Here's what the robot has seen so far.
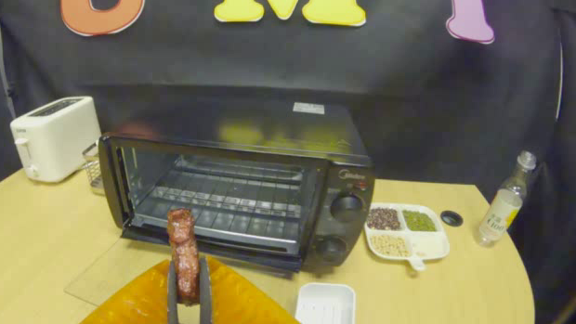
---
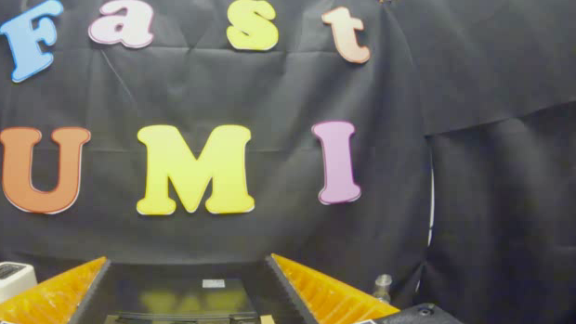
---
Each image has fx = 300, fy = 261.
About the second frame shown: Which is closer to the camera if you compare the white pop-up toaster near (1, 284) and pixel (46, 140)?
The white pop-up toaster near (1, 284)

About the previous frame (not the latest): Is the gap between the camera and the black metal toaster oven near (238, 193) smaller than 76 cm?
Yes

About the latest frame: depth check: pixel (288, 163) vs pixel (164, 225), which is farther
Pixel (288, 163)

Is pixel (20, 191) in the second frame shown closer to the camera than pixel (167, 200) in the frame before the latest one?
No

